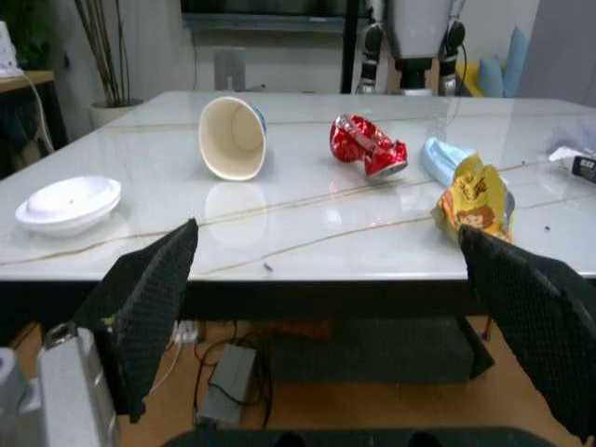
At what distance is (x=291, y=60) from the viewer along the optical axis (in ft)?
7.83

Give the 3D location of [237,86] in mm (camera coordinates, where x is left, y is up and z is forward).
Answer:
(376, 657, 1935)

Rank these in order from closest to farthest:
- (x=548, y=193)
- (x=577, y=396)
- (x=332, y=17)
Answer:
1. (x=577, y=396)
2. (x=548, y=193)
3. (x=332, y=17)

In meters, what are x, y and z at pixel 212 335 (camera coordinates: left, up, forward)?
(0.358, -0.367, 1.281)

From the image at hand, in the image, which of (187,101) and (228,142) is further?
(187,101)

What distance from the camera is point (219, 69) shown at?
188.9 centimetres

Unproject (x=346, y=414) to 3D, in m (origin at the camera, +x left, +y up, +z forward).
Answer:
(-0.176, -0.502, 1.030)

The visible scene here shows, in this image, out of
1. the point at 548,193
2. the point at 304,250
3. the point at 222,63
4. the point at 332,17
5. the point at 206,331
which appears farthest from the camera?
the point at 332,17

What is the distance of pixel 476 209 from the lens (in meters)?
0.31

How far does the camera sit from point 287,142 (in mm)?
543

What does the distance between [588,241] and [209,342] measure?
121.1 cm

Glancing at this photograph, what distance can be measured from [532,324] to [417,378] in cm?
118.0

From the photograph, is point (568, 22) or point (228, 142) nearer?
point (228, 142)

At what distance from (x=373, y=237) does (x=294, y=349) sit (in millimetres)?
857

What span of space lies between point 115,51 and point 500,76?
2885 mm

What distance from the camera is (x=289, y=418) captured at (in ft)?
3.33

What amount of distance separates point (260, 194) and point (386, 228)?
0.16 meters

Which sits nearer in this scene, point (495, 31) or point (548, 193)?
point (548, 193)

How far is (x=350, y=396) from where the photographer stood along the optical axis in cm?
108.2

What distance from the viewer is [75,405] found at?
0.06 meters

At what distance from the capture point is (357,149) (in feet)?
1.38

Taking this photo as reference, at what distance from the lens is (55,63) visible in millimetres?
2313

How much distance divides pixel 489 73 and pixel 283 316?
8.277ft
